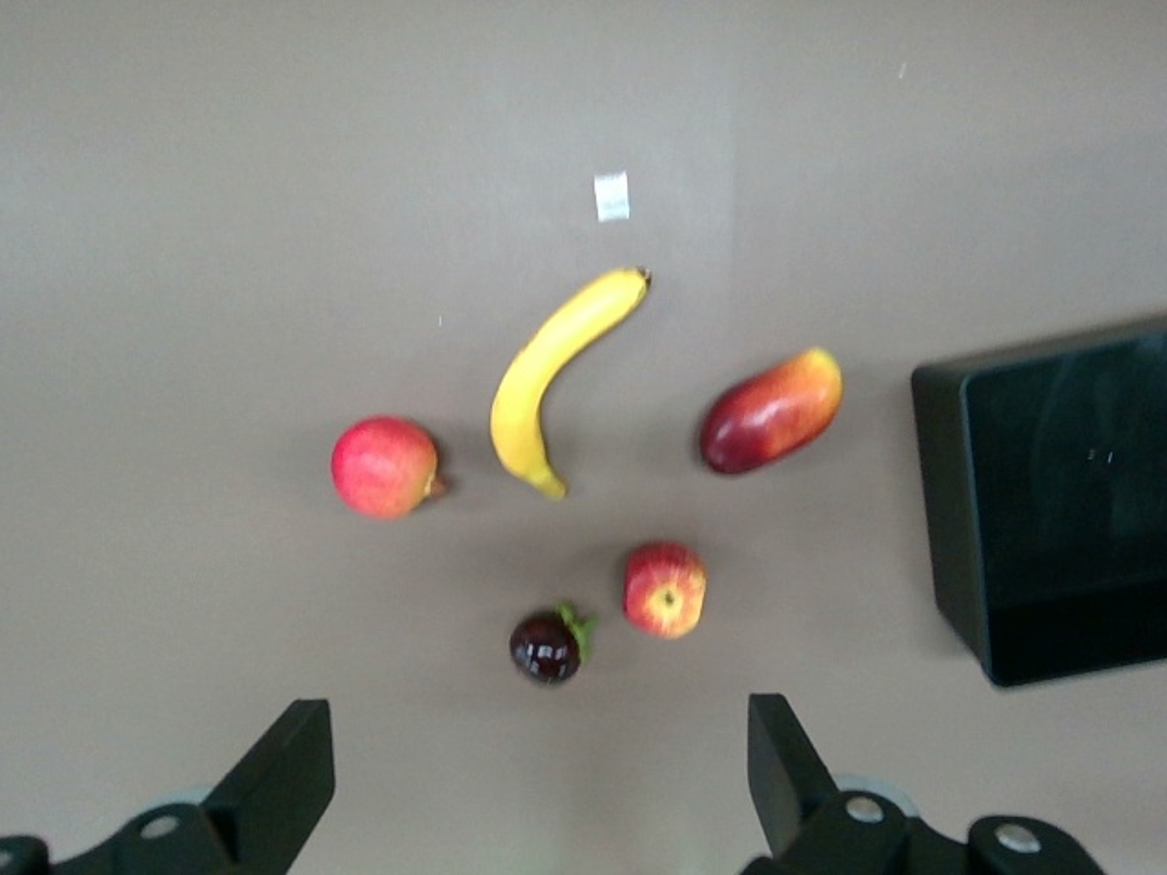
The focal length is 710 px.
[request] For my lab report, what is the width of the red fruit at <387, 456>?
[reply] It measures about 3.0 inches.
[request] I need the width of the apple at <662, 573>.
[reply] Something like 2.4 inches.
